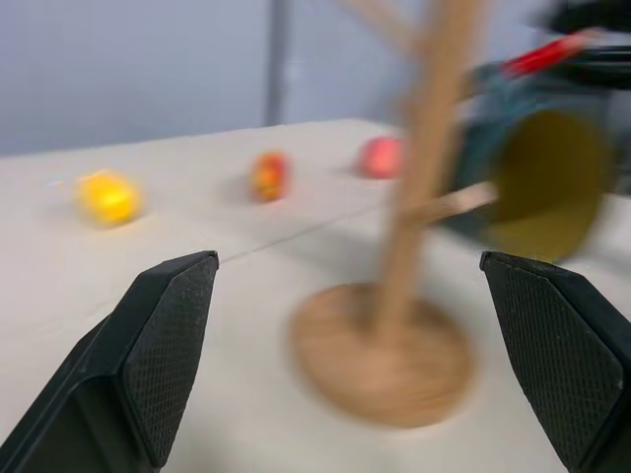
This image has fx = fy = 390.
Query: Which has the larger distance to the camera, the spot at (454,392) or the spot at (494,262)? Return JSON.
Result: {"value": "spot at (454,392)"}
Query: Would you say the spot at (415,108) lies more than 10 inches from where the camera is? Return JSON.
Result: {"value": false}
Query: What's the depth of the spot at (347,304) in this frame? (in inches) Return JSON.
Result: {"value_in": 11.5}
Query: what is distance of the spot at (400,423) to the camera
(in inches) Return JSON.
Result: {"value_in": 8.5}
Query: What's the camera depth reading for the spot at (175,289)? (in inches) Return JSON.
Result: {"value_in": 3.0}
